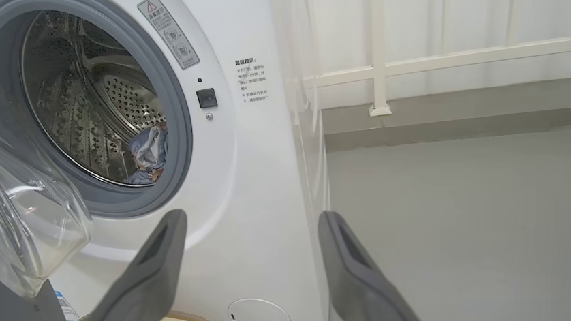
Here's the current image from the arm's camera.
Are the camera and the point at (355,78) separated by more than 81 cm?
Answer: Yes
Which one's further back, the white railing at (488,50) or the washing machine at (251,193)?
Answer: The white railing
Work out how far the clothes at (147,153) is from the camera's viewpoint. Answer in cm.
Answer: 58.3 cm
